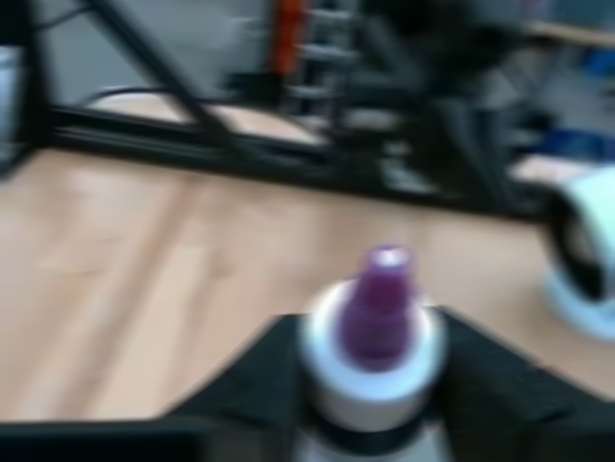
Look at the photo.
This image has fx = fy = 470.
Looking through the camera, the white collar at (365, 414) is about 3.5 inches away.
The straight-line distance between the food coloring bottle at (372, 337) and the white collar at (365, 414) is 0.7 inches.
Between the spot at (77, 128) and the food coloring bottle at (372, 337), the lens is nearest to the food coloring bottle at (372, 337).
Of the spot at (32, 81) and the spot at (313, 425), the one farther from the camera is the spot at (32, 81).
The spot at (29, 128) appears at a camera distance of 19.9 inches.
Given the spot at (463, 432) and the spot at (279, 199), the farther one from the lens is the spot at (279, 199).
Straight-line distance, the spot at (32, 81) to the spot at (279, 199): 10.8 inches.
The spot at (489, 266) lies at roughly 18.3 inches from the camera.
